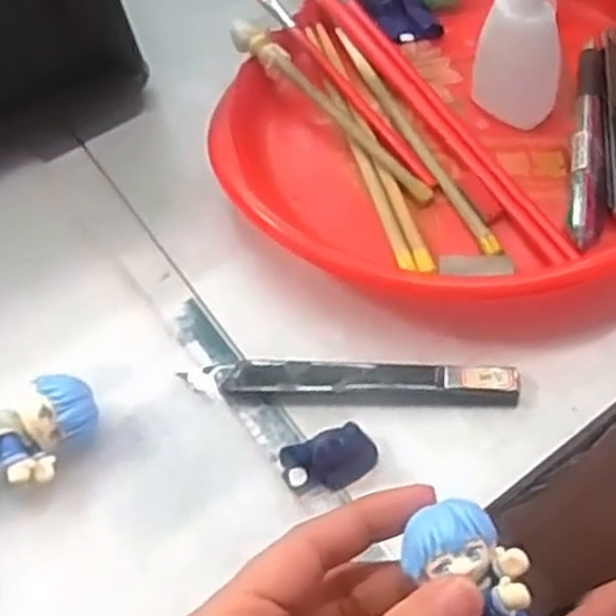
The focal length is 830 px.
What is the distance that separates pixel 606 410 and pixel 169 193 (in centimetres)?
23.7

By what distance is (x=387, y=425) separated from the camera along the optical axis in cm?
34.5

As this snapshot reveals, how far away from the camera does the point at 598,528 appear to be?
0.614 metres

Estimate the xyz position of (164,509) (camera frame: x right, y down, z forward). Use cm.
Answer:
(-5.2, 7.7, 34.0)

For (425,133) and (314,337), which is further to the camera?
(425,133)

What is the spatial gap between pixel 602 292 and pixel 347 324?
0.379 ft

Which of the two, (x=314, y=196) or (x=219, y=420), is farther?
(x=314, y=196)

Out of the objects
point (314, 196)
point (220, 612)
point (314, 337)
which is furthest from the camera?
point (314, 196)

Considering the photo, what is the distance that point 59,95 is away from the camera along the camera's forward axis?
447 millimetres

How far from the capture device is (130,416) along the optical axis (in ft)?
1.184

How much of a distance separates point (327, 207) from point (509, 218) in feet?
0.291

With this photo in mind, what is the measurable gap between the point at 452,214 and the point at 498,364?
8.0 cm

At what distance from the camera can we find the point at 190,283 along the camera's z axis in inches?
15.76

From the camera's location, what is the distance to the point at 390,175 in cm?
40.3

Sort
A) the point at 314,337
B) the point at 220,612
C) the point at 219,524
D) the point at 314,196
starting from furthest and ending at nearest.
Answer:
the point at 314,196, the point at 314,337, the point at 219,524, the point at 220,612

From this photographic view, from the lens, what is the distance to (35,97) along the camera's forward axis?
44.4cm

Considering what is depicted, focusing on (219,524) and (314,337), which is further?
(314,337)

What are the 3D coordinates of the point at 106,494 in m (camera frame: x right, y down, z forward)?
(-0.074, 0.071, 0.346)

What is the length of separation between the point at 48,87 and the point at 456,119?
202 mm

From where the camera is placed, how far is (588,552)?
0.605 meters

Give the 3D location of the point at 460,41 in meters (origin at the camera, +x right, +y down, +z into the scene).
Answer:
(0.084, -0.147, 0.446)

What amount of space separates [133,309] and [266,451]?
9.4 centimetres

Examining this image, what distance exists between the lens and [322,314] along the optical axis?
1.256 ft
